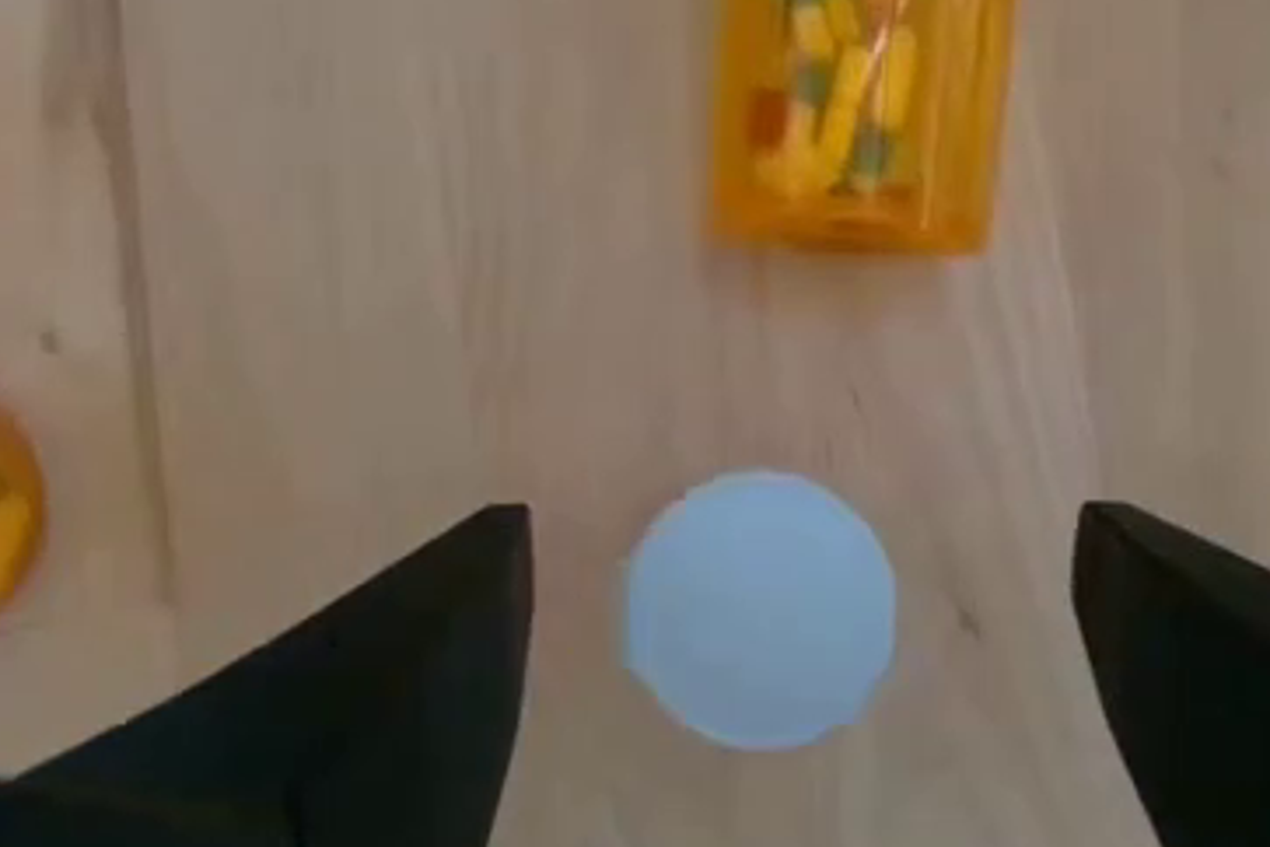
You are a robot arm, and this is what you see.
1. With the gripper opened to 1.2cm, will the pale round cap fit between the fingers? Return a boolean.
false
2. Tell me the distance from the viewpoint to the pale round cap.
10.7cm or so.
